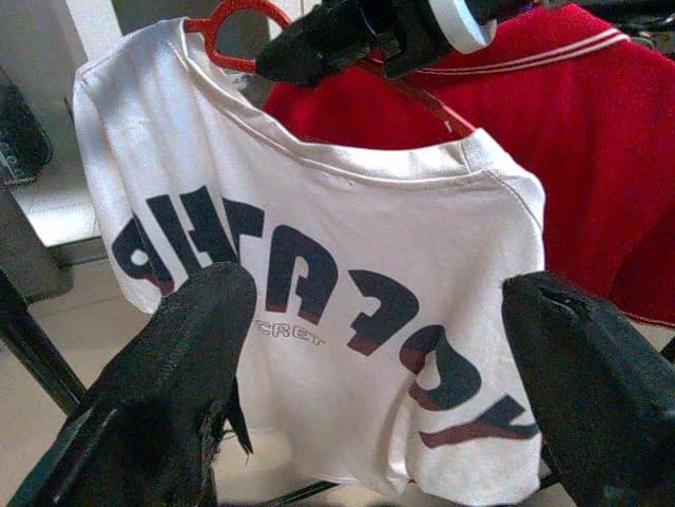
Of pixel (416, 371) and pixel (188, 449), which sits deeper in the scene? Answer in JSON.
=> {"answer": "pixel (416, 371)"}
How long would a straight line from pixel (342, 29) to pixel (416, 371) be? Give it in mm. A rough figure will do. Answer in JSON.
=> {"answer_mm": 260}
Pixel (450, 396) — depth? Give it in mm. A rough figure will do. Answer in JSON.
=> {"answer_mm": 316}
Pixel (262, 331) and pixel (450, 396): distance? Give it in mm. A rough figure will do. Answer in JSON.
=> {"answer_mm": 194}
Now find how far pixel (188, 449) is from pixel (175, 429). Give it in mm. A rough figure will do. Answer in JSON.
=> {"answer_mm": 6}
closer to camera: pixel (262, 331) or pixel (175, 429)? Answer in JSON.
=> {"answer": "pixel (175, 429)"}
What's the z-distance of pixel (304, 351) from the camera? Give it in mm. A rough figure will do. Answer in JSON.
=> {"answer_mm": 414}
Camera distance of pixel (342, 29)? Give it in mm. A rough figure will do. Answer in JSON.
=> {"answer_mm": 194}
